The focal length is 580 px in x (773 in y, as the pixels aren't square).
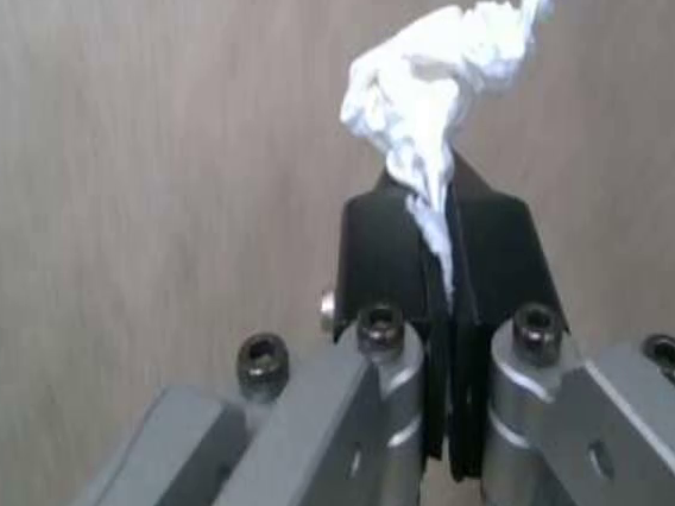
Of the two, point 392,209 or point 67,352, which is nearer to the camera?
point 392,209

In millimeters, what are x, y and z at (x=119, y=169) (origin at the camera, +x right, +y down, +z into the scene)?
(-91, -27, 246)

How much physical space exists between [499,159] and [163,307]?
0.488ft

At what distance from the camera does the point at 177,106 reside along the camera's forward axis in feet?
0.848

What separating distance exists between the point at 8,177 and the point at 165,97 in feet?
0.217

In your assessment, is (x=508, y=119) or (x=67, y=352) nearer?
(x=67, y=352)

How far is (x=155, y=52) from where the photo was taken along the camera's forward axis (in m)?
0.269

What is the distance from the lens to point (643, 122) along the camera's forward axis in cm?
26.5

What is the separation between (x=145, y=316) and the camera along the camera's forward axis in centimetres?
22.4

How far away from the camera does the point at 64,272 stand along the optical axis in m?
0.229

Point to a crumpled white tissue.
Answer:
[437, 71]

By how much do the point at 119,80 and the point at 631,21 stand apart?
0.255m

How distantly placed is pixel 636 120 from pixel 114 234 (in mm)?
236

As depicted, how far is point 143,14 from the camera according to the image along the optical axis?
0.908 feet

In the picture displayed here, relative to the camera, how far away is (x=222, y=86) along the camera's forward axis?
10.39 inches

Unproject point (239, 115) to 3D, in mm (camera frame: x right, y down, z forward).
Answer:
(-44, -46, 258)

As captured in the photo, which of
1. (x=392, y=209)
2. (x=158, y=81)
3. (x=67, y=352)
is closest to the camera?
(x=392, y=209)

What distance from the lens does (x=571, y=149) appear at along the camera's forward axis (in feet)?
0.848
